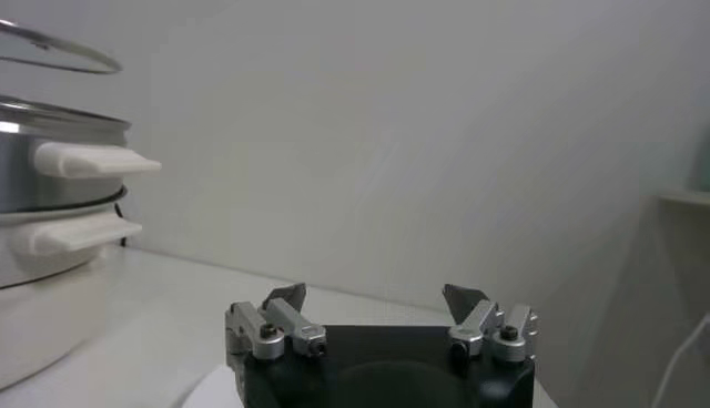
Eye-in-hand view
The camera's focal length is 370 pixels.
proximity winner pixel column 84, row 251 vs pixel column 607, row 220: pixel column 84, row 251
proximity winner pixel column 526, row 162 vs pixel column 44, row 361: pixel column 44, row 361
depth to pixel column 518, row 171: 58 cm
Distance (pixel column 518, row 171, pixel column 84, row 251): 57 cm
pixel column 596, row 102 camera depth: 56 cm
